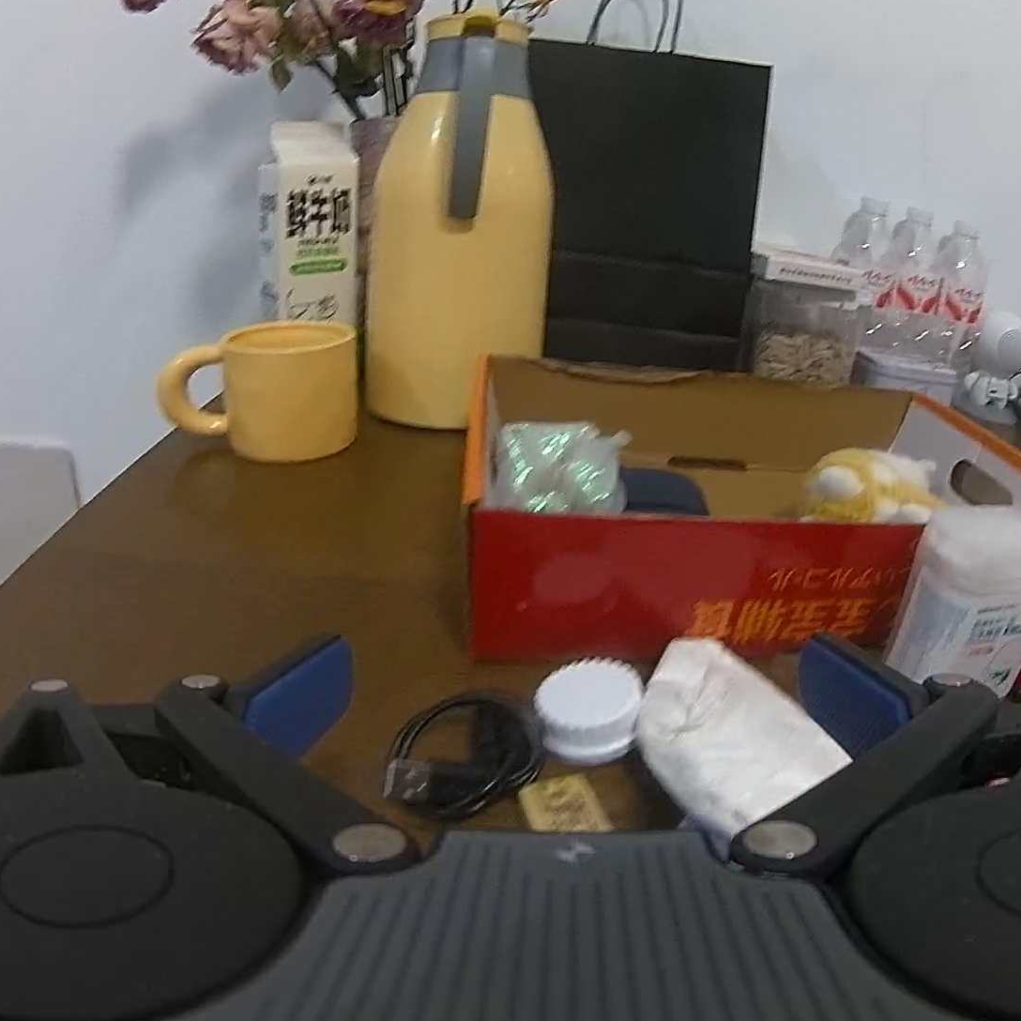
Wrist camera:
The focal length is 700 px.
**Question:** From this photo, how wide is the round white ribbed lid at <588, 700>? In cm, please.
**Answer:** 3.5 cm

**Question:** What's nearer the camera in this picture, the grey handle at <479, 52> or the red cardboard box at <755, 577>?
**Answer:** the red cardboard box

**Question:** Which one is more distant from the lens: the round white ribbed lid at <588, 700> or the yellow ceramic mug at <286, 374>?
**Answer:** the yellow ceramic mug

